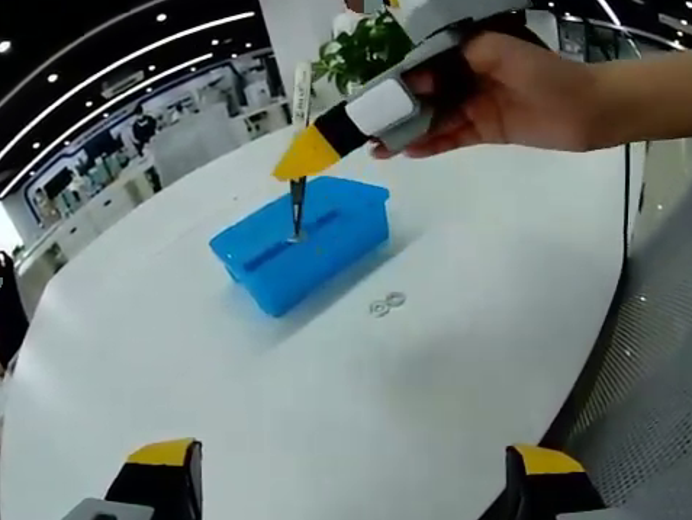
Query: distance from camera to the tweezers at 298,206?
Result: 20.1 cm
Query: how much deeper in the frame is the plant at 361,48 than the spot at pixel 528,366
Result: 42.3 cm
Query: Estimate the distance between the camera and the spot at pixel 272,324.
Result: 27.0 cm
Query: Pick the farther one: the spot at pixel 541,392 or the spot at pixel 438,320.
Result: The spot at pixel 438,320
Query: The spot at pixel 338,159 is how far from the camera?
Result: 16.4 cm
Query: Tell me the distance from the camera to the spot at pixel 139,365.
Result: 26.8 cm
